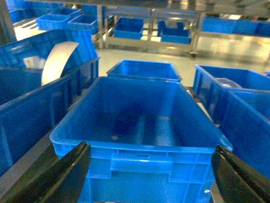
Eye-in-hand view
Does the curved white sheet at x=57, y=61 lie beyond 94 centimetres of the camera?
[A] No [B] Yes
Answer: A
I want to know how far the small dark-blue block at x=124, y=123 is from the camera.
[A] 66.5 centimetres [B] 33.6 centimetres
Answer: A
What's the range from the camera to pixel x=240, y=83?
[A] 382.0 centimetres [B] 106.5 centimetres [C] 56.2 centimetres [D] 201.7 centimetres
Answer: B
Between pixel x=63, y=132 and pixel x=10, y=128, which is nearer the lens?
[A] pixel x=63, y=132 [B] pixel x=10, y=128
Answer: A
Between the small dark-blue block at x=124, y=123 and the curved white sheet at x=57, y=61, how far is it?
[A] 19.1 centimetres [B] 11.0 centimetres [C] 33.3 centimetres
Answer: C
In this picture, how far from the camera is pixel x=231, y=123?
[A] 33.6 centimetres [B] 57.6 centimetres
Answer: B
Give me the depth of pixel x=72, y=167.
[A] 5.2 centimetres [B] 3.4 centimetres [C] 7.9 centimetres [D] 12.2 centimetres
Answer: C
